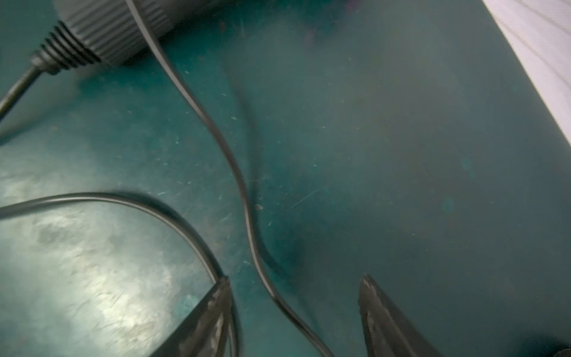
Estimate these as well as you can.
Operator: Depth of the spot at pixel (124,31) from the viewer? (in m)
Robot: 0.120 m or so.
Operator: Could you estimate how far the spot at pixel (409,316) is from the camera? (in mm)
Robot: It's 168 mm away.
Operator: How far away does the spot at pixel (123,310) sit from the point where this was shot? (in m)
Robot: 0.125 m, roughly.
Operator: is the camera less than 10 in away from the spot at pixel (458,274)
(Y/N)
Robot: Y
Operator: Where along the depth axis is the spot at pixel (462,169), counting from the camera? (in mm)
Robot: It's 198 mm away.
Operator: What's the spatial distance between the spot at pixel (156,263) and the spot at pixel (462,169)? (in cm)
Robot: It comes to 27.2 cm.
